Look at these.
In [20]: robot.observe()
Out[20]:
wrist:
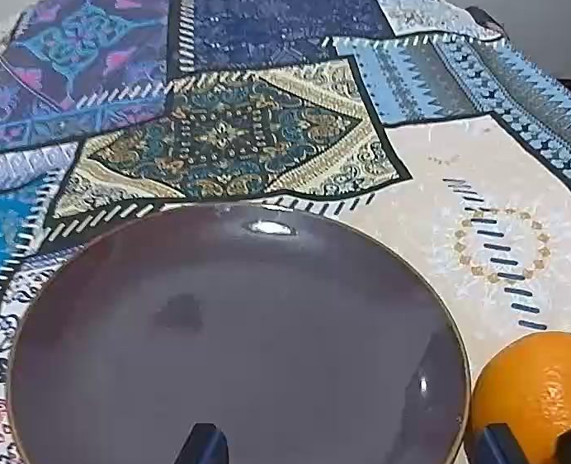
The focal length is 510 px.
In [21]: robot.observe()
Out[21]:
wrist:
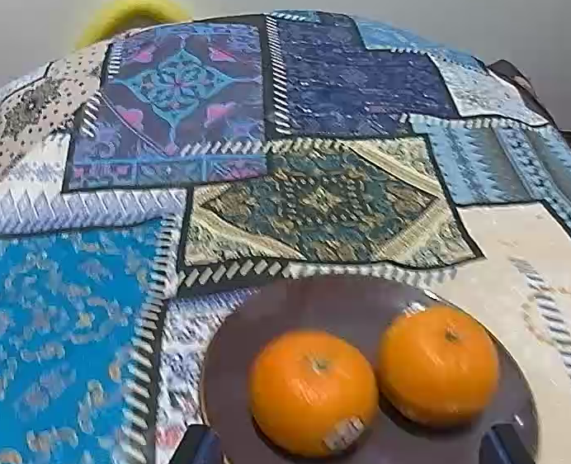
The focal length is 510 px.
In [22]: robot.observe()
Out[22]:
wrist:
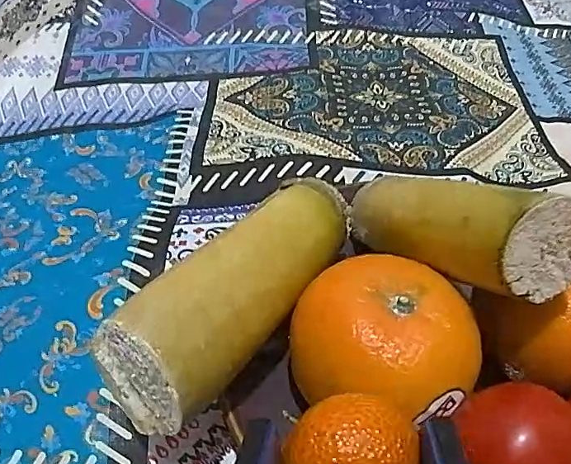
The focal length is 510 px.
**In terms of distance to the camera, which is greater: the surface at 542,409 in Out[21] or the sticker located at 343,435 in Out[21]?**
the surface at 542,409 in Out[21]

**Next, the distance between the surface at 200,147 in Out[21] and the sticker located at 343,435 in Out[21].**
34.8 cm

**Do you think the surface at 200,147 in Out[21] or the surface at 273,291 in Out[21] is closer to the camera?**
the surface at 273,291 in Out[21]

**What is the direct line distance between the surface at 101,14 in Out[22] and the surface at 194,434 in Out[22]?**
36.7 cm

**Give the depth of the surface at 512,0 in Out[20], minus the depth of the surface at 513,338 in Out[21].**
116.2 cm

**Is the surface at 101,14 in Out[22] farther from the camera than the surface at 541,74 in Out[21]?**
no

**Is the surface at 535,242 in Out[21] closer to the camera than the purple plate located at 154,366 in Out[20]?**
no

